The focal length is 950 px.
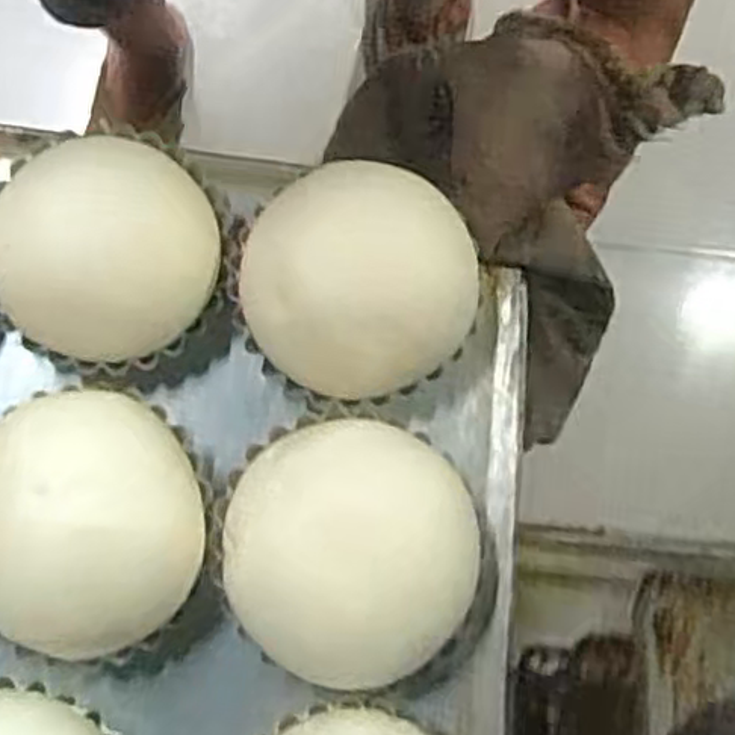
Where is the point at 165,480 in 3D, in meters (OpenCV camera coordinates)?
(-0.074, 0.040, 0.346)

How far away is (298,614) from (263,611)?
0.016m

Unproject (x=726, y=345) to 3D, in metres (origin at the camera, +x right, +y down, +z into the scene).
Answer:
(0.397, -0.030, 1.117)

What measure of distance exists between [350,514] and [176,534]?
2.50 inches

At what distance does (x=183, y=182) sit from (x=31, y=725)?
211 mm

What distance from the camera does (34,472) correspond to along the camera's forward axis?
1.094 feet

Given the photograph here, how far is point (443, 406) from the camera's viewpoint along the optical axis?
40.9 cm

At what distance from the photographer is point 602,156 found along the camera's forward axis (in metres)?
0.377

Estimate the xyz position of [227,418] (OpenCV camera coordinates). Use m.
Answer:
(-0.060, 0.021, 0.402)

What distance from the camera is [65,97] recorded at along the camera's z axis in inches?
45.77

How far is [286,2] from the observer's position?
1052 mm

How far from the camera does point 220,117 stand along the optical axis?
1.038 metres

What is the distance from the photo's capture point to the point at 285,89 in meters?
1.065

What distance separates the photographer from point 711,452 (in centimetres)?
109.9

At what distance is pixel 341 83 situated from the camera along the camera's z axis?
1.081m
